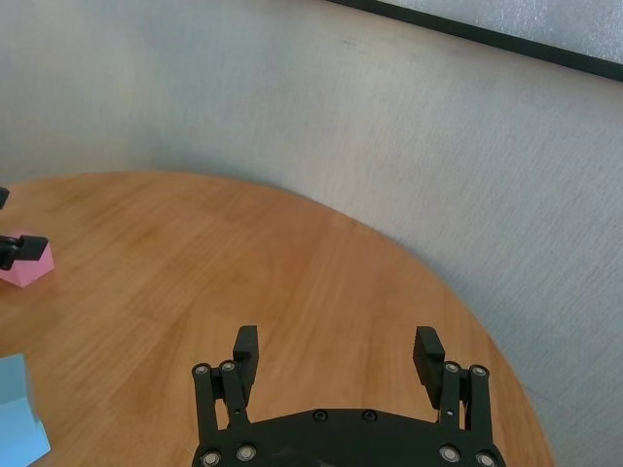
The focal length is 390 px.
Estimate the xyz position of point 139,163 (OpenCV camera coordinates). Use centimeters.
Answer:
(-31.7, -13.3, 70.7)

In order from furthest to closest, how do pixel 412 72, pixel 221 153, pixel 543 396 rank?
pixel 221 153
pixel 543 396
pixel 412 72

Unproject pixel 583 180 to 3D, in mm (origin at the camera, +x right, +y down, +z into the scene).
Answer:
(264, -54, 369)

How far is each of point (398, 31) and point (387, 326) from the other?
11.90 inches

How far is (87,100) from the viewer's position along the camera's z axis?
0.712 metres

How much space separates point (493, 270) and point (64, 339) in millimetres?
431

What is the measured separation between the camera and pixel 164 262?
372mm

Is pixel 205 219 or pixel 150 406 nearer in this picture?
pixel 150 406

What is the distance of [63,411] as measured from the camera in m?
0.239

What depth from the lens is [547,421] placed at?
1.602 feet

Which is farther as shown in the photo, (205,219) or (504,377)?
(205,219)

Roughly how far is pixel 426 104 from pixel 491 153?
0.085 m

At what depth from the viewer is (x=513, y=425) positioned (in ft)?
0.973

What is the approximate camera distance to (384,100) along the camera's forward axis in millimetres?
437

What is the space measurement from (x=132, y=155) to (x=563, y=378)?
75.2 centimetres

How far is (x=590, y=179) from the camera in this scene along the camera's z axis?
365 millimetres

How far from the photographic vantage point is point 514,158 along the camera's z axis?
15.41 inches

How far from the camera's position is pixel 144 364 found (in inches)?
10.93

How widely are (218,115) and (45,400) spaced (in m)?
0.432

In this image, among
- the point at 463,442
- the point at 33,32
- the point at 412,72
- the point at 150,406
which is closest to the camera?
the point at 463,442

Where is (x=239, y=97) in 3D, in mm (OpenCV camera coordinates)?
(-100, -192, 535)

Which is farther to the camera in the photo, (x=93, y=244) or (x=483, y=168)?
(x=483, y=168)

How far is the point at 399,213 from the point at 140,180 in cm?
33.1
